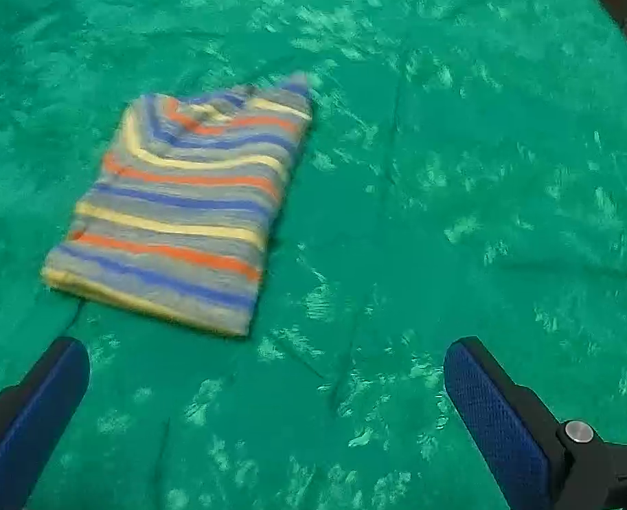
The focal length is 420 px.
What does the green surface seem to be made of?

It seems to be a soft, slightly shiny fabric with a crushed texture.

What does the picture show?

A folded, multicolored striped piece of fabric lies on a green cloth surface, with two blue-padded gripper fingers at the lower edges.

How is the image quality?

The image is evenly lit but somewhat soft, with some blur on the striped item.

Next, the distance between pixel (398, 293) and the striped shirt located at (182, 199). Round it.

19 cm

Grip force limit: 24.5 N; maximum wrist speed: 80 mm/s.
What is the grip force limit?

24.5 N

